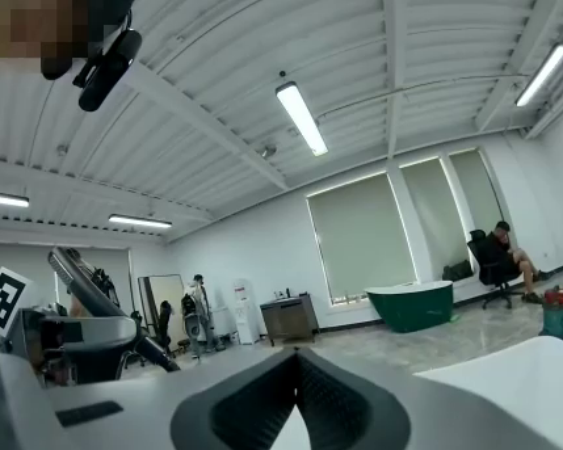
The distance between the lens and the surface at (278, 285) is 3.558 meters.
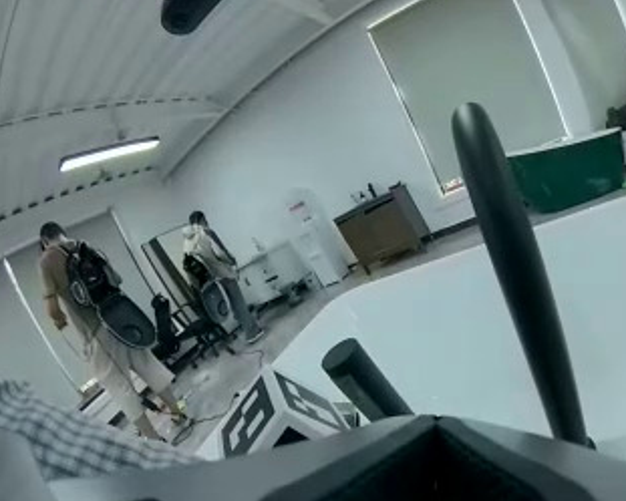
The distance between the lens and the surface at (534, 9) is 1.967 meters.
